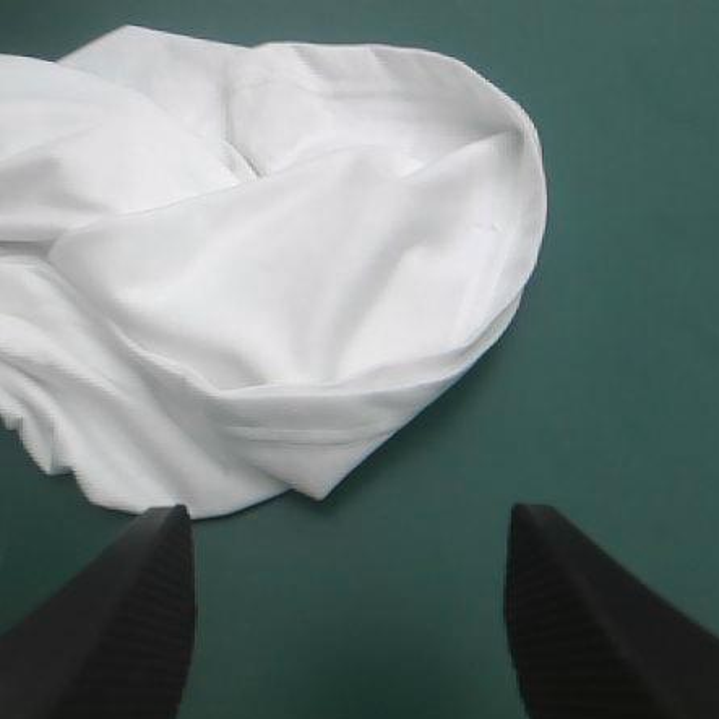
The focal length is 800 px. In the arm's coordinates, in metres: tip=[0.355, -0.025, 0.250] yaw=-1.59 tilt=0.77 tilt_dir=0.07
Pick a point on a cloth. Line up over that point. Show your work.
Cloth: at (203, 260)
Where the gripper would land: (374, 638)
Offset right in the image ≈ -0.066 m
Offset up in the image ≈ 0.137 m
Image right, in the arm's axes = (cos(yaw), sin(yaw)) = (cos(-1.59), sin(-1.59)) = (-0.019, -1.000)
Image up, in the arm's axes = (-sin(yaw), cos(yaw)) = (1.000, -0.019)
Move = offset right * image right + offset up * image up = -0.066 * (-0.019, -1.000) + 0.137 * (1.000, -0.019) = (0.138, 0.063) m
New position = tip + move = (0.355, -0.025) + (0.138, 0.063) = (0.493, 0.038) m
Distance to move = sqrt(0.138^2 + 0.063^2) = 0.152 m
Lined up already (within 0.02 m)? 0.152 >= 0.02, so no
